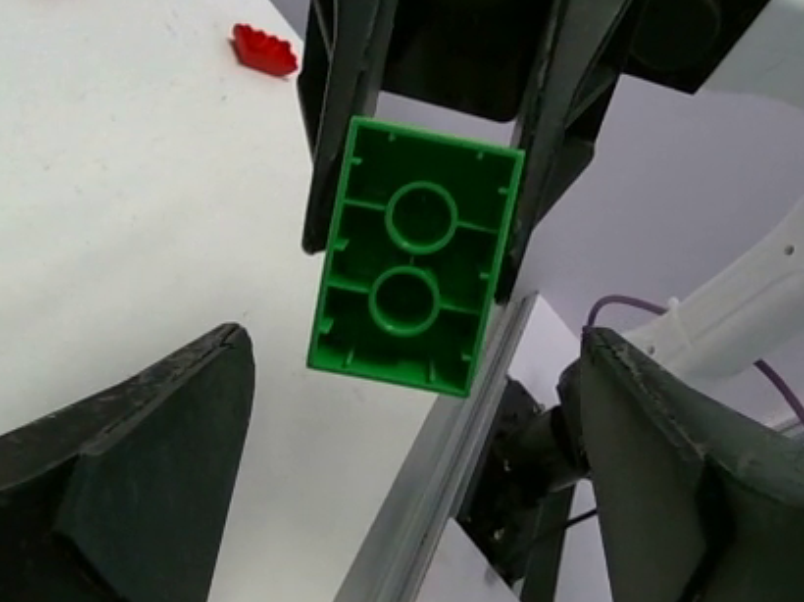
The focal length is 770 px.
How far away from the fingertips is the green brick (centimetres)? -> about 2.8 cm
